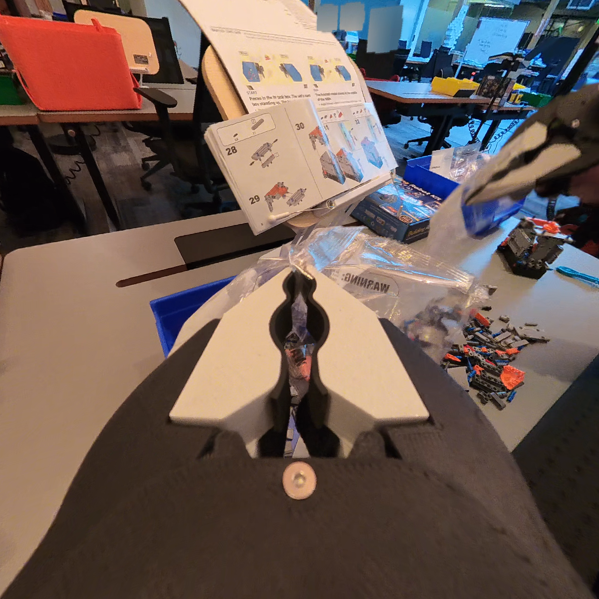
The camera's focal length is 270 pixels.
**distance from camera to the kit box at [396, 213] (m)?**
0.628 m

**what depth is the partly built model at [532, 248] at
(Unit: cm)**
59.1 cm

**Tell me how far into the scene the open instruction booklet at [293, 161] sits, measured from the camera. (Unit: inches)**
13.2 in

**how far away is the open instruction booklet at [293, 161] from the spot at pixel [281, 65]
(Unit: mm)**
150 mm

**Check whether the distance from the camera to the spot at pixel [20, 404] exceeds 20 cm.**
Yes

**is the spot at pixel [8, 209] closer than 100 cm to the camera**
No

